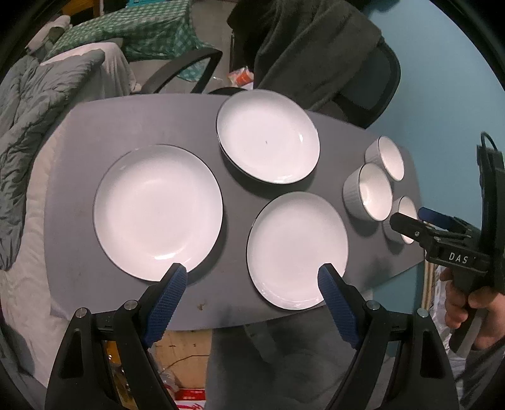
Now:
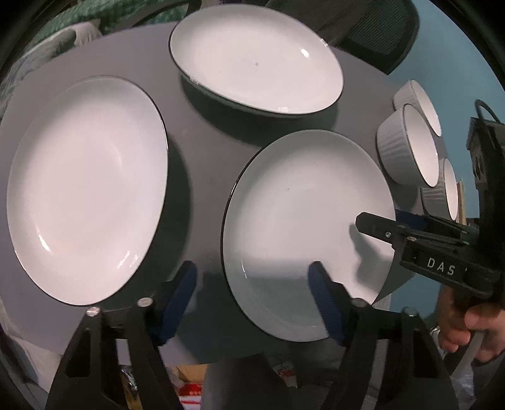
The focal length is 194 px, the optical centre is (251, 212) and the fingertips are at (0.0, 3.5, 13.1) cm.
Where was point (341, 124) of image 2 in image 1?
[317, 180]
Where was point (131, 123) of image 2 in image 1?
[193, 179]
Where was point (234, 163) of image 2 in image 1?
[250, 209]
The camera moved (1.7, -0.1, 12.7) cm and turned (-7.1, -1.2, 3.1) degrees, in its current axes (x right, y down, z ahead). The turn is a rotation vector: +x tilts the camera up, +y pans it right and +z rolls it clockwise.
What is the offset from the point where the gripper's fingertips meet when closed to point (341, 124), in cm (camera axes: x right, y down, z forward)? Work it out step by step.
Same point in image 1: (317, 180)
Lens distortion: too large to triangulate
Depth ≈ 18.3 cm
Right of the camera ≈ 9.9 cm
Down from the camera ≈ -9.7 cm
Offset = (right, down, depth) - fingertips = (9.9, -9.7, 18.3) - (0.0, 3.5, 13.1) = (9.9, -13.2, 5.2) cm
Between the fingers? no
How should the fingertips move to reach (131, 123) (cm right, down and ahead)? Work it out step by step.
Same point in image 1: (193, 179)
Lens distortion: too large to triangulate
Depth ≈ 12.0 cm
Right of the camera ≈ -9.5 cm
Down from the camera ≈ -7.0 cm
Offset = (right, down, depth) - fingertips = (-9.5, -7.0, 12.0) - (0.0, 3.5, 13.1) = (-9.5, -10.5, -1.1) cm
Between the fingers? no
